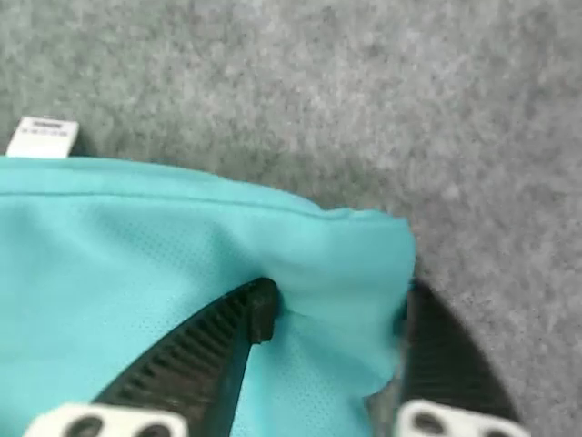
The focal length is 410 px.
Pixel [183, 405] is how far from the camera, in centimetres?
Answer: Maybe 7.7 centimetres.
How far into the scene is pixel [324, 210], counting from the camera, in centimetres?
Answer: It's about 10.9 centimetres away.
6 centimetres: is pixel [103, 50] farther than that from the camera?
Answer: yes
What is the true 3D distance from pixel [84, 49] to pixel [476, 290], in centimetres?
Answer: roughly 12.1 centimetres
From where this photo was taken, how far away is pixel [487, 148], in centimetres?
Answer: About 10.6 centimetres.
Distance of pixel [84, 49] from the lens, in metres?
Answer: Close to 0.097 metres.
